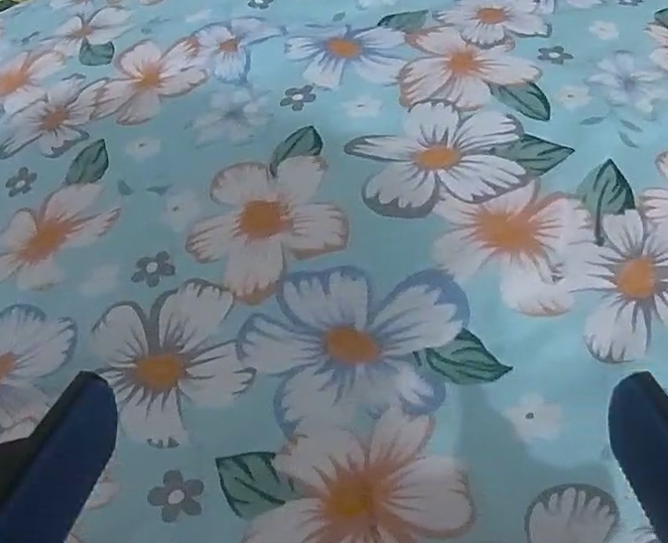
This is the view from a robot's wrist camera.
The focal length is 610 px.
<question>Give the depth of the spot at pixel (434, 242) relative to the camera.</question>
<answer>about 0.225 m</answer>
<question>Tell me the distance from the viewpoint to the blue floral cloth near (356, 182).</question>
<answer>about 0.250 m</answer>
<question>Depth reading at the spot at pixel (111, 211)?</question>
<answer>about 0.263 m</answer>
